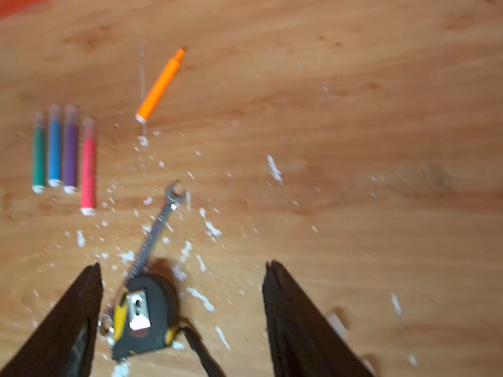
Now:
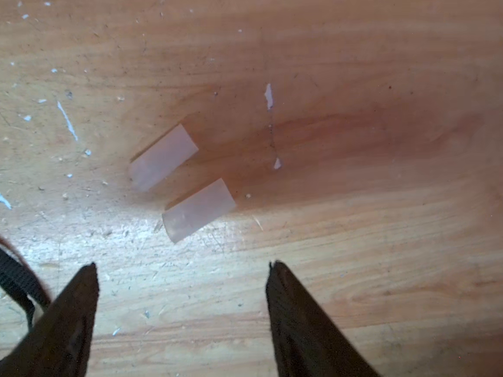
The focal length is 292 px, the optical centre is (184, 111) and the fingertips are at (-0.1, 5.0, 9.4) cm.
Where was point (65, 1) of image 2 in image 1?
[263, 229]
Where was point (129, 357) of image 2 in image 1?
out of view
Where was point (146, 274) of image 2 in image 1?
out of view
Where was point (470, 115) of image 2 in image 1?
out of view
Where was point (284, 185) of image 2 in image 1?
out of view
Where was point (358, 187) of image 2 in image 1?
out of view
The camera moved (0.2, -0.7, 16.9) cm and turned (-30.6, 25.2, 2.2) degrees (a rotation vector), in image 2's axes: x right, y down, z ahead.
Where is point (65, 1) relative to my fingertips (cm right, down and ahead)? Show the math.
In image 1: (263, 229)
Lens distortion: small
With the camera's turn undone = (263, 229) rotated by (30.6, -25.2, -2.2) degrees = (130, 63)
Parallax in x = 130 − 65 = 65 px
Pixels from centre = 130 − 184 = -54 px
Depth = (focal length × move right − pixels from centre × move ahead) ÷ parallax = (292 × 0.2 − (-54) × 16.9) ÷ 65 = (58.4 − (-912.6)) ÷ 65 = 971 ÷ 65 = 14.9 cm
Right of the camera ≈ -6.1 cm
Down from the camera ≈ -5.3 cm
From the fingertips = (right, down, depth) − fingertips = (-6.1, -5.3, 14.9) − (-0.1, 5.0, 9.4) = (-6.0, -10.3, 5.5) cm
Would the fingertips close on that exact spot? no
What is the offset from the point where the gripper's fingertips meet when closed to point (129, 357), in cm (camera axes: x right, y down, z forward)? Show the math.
In image 1: out of view, so can't triangulate
Depth by eye ≈ 15.8 cm
Right of the camera ≈ -2.9 cm
Down from the camera ≈ 12.5 cm
From the fingertips = (right, down, depth) − fingertips = (-2.9, 12.5, 15.8) − (-0.1, 5.0, 9.4) = (-2.8, 7.5, 6.4) cm
Would the fingertips close on that exact spot? no
